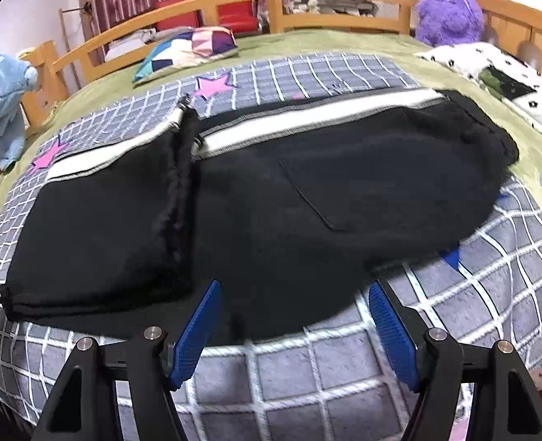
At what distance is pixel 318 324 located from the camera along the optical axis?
0.154 metres

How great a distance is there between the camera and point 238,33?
147.2cm

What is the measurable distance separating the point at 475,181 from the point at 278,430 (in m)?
0.263

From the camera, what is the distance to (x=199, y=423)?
118 millimetres

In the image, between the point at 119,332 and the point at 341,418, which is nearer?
the point at 341,418

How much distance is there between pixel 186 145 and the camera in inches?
8.85

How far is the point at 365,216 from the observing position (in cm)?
16.9

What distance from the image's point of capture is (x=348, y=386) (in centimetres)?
12.1

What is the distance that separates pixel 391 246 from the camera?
152mm

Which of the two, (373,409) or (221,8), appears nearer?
(373,409)

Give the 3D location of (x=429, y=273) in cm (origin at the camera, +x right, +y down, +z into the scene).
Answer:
(11.7, 4.0, 16.0)

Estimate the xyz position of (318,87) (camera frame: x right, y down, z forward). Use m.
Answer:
(0.084, -0.252, 0.427)

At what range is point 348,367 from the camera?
129 millimetres

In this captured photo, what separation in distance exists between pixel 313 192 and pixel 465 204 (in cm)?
13.8

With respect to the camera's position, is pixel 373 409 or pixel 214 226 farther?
pixel 214 226

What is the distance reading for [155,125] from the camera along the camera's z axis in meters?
0.396

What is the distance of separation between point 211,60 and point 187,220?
71.5 cm

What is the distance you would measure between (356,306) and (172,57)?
0.857 meters

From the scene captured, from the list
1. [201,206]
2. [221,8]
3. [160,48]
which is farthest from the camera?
[221,8]

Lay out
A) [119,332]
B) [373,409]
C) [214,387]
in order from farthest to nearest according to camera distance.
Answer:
[119,332] > [214,387] > [373,409]

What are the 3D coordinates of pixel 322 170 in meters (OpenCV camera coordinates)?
(0.045, -0.044, 0.218)

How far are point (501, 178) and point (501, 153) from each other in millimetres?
34

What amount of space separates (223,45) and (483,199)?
2.697 feet
